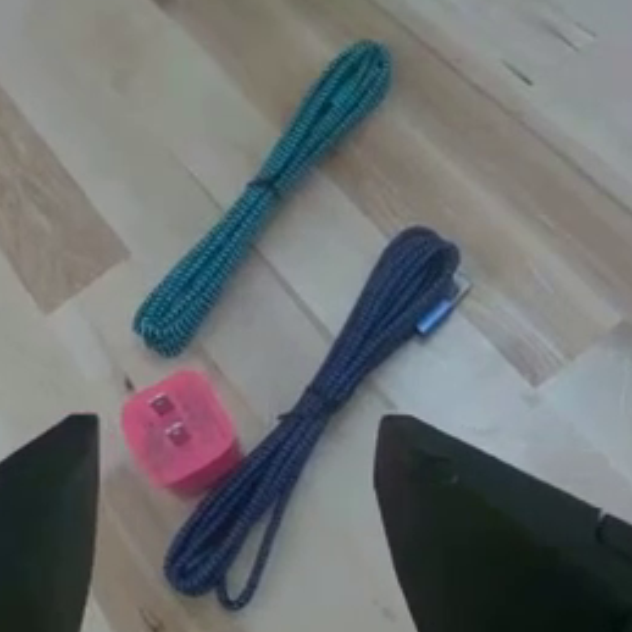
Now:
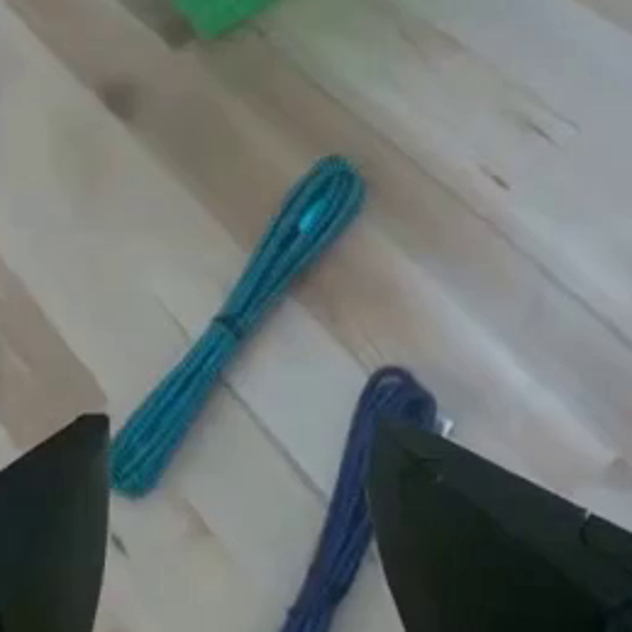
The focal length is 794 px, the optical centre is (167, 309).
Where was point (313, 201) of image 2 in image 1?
[345, 79]
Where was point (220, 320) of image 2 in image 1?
[256, 183]
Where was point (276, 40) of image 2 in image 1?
out of view
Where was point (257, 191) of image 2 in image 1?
[289, 74]
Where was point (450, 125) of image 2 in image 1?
[478, 27]
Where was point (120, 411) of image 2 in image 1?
[140, 264]
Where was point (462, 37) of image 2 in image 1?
out of view
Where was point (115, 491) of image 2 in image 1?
[130, 337]
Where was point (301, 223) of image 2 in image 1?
[334, 98]
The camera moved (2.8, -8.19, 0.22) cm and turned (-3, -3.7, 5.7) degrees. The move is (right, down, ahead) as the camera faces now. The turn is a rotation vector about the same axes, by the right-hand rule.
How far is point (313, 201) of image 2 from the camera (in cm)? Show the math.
Match in image 1: (345, 79)
Lens distortion: small
With the camera's turn undone = (345, 79) rotated by (3, 3.7, -5.7) degrees = (376, 9)
Shift in y = 9 - 201 = -192 px
Pixels from centre = 9 - 309 = -300 px
Depth = (focal length · move down - pixels from centre · move ahead) / shift = (794 · (-8.19) - (-300) · 0.22) / (-192) = (-6502.86 - (-66)) / (-192) = -6436.86 / (-192) = 33.5 cm
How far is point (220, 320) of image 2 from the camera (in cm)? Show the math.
Match in image 1: (256, 183)
Lens distortion: small
With the camera's turn undone = (256, 183) rotated by (3, 3.7, -5.7) degrees = (294, 128)
Shift in y = 128 - 320 = -192 px
Pixels from centre = 128 - 309 = -181 px
Depth = (focal length · move down - pixels from centre · move ahead) / shift = (794 · (-8.19) - (-181) · 0.22) / (-192) = (-6502.86 - (-39.82)) / (-192) = -6463.04 / (-192) = 33.7 cm
